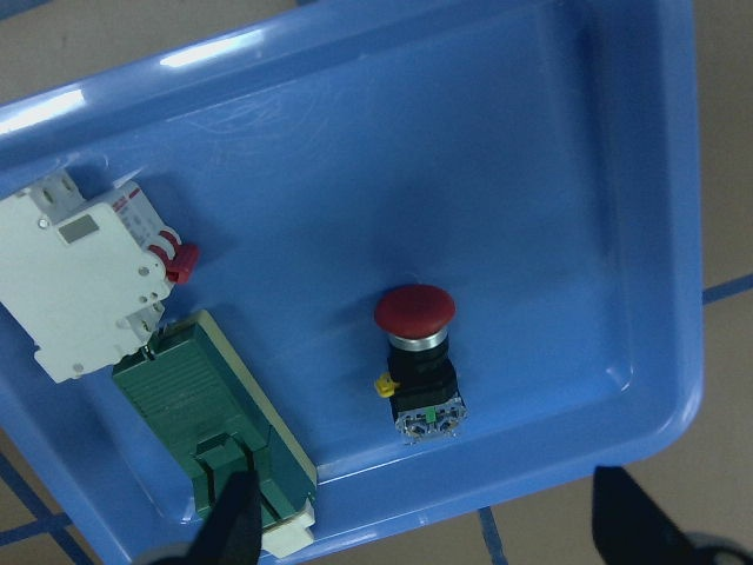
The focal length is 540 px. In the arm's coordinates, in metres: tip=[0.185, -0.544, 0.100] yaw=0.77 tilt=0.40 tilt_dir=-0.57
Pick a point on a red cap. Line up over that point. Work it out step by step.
Red cap: pixel (414, 311)
Going straight down, the gripper lands at: (389, 327)
Offset right in the picture ≈ 0.012 m
Offset up in the picture ≈ 0.005 m
Picture right, in the arm's axes = (cos(yaw), sin(yaw)) = (cos(0.77), sin(0.77)) = (0.718, 0.696)
Picture up, in the arm's axes = (-sin(yaw), cos(yaw)) = (-0.696, 0.718)
Move = offset right × picture right + offset up × picture up = 0.012 × (0.718, 0.696) + 0.005 × (-0.696, 0.718) = (0.005, 0.012) m
New position = tip + move = (0.185, -0.544) + (0.005, 0.012) = (0.190, -0.532) m
Distance to move = √(0.005² + 0.012²) = 0.013 m
Lined up to begin with (within 0.02 m)? 0.013 < 0.02, so yes
